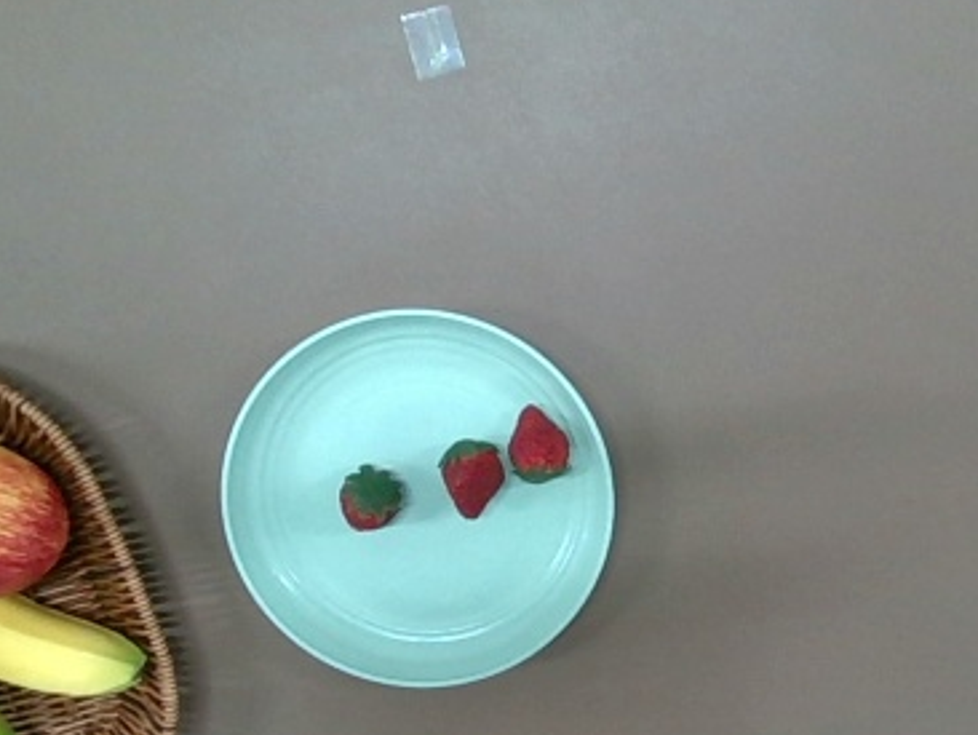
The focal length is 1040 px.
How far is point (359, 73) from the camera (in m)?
0.496
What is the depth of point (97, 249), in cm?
51.0
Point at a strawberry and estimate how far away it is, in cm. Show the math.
Location: (474, 474)
Endpoints: (462, 441), (484, 506)
Apparent size = √((484 − 462)² + (506 − 441)²) = 69 px
True size ≈ 3.4 cm
Depth = focal length × true size ÷ apparent size = 1040 × 3.4 ÷ 69 = 51.2 cm
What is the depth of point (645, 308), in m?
0.529
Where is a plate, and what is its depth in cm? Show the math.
Location: (426, 602)
Endpoints: (223, 498), (613, 498)
Apparent size = 613 − 223 = 390 px
True size ≈ 19.6 cm
Depth = focal length × true size ÷ apparent size = 1040 × 19.6 ÷ 390 = 52.3 cm
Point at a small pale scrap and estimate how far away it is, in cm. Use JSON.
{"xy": [431, 36], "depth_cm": 49.4}
